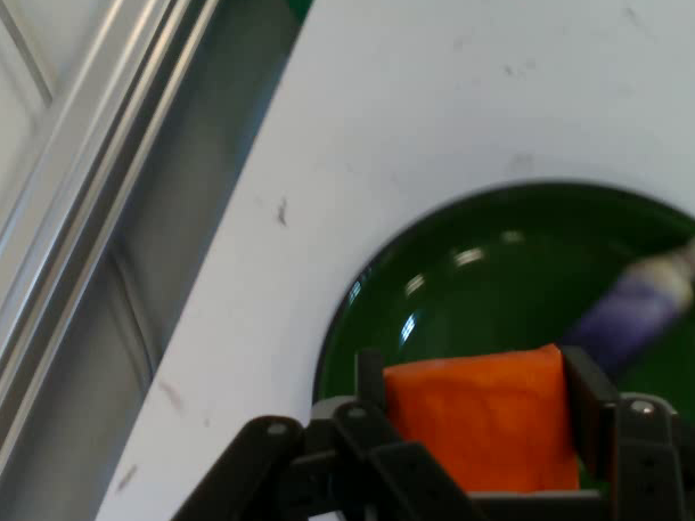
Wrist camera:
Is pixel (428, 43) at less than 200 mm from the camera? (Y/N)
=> N
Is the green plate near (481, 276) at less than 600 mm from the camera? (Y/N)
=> Y
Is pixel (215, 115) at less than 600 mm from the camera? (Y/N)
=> N
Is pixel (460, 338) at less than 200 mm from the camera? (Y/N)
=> N
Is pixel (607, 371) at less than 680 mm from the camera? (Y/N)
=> Y
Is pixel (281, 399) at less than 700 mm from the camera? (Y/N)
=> Y
